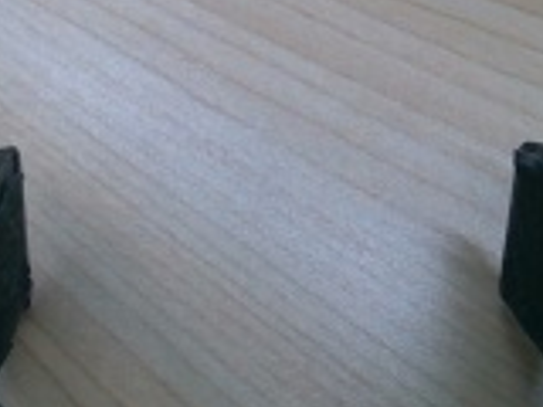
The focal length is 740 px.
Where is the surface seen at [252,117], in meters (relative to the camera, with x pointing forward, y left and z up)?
(0.123, 0.003, 0.015)

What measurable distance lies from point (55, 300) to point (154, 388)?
0.02 m

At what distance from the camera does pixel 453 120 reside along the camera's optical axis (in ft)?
0.41

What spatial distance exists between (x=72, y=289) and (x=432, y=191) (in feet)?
0.19

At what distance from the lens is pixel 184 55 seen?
127 millimetres

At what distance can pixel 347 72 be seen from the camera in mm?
126

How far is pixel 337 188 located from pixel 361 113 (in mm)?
15

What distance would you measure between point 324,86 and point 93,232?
0.05 metres

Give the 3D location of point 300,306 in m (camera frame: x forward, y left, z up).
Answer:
(0.110, -0.004, -0.015)

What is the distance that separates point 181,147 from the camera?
11.9 centimetres

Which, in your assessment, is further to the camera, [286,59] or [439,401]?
[286,59]

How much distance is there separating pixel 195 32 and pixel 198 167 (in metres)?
0.03

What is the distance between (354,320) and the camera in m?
0.11

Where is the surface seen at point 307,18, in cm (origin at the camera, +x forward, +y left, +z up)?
(12.9, -0.6, 3.3)

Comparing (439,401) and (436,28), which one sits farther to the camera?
(436,28)

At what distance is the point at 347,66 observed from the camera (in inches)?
4.98

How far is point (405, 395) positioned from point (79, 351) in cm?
4.6

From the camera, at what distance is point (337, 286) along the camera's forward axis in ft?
0.37

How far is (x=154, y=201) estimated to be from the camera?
0.376ft

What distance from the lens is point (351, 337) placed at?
0.358 ft

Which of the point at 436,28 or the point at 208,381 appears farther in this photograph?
the point at 436,28
